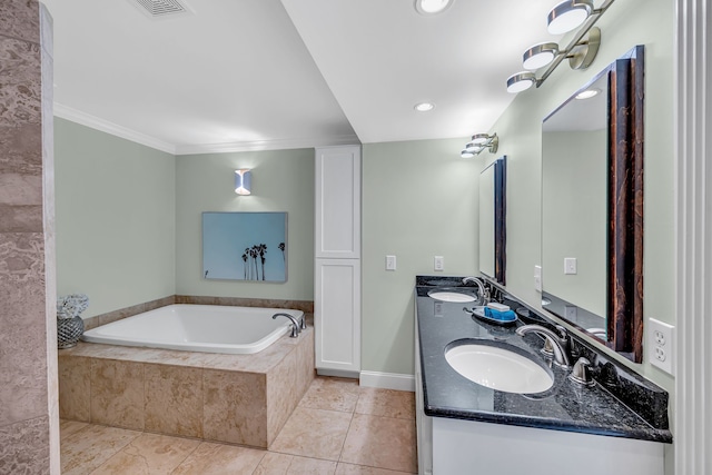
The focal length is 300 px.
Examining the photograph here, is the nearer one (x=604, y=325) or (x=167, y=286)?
(x=604, y=325)

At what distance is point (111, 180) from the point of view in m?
2.87

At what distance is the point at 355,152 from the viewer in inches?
110

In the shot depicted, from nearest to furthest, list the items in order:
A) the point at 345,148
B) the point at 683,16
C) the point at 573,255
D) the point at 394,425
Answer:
the point at 683,16
the point at 573,255
the point at 394,425
the point at 345,148

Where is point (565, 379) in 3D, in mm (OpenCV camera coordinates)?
(732, 497, 1036)

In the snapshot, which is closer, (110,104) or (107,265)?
(110,104)

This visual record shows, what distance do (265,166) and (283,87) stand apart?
4.63 ft

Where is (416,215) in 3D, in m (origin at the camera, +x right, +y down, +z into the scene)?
(0.55, -0.20, 2.69)

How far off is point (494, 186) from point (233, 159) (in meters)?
2.83

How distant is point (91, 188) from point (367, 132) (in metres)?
2.55

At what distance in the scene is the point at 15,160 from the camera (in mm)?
706

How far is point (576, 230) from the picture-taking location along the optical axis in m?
1.15

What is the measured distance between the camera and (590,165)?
106 cm

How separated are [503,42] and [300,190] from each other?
239 cm

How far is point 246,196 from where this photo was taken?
3449mm

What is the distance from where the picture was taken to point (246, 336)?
3174 mm

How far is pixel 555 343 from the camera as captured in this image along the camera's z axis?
1.16 m

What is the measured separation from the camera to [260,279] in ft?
11.1

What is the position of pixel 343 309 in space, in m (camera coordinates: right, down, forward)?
(-0.12, 0.69, 2.85)

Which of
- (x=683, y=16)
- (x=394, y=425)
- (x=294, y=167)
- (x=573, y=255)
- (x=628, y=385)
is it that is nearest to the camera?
(x=683, y=16)

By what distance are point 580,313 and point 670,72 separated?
0.81 metres

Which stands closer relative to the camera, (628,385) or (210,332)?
(628,385)

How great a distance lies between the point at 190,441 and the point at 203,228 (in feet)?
7.27
